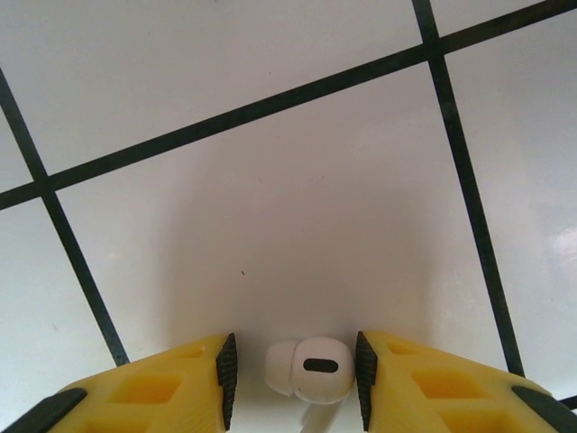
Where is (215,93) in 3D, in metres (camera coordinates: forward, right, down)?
(0.084, -0.017, -0.030)

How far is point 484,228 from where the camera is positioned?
89mm

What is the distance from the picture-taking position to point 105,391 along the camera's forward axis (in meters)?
0.063

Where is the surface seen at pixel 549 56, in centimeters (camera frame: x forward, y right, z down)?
(8.2, 6.1, -3.8)

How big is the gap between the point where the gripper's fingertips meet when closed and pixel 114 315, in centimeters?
4.9

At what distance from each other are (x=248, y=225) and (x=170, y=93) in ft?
0.119

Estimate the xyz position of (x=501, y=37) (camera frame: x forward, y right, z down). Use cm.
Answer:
(8.2, 5.0, -4.2)

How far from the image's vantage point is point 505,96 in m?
0.084

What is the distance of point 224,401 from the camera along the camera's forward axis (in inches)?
3.21

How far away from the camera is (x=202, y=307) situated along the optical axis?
0.093 meters

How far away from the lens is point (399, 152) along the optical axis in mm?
86

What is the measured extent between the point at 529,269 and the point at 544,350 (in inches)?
0.91

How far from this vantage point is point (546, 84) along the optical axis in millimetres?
83

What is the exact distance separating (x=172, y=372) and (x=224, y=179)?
0.044 meters

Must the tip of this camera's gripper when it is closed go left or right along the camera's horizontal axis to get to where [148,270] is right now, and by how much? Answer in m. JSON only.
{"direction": "left", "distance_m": 0.038}

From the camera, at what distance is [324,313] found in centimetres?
9.3

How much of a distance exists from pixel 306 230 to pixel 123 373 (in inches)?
1.98

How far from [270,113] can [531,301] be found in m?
0.082

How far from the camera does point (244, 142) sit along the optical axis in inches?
3.38

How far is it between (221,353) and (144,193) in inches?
1.68

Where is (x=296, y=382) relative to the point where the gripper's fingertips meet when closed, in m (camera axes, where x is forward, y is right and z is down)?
(-0.005, 0.000, 0.006)
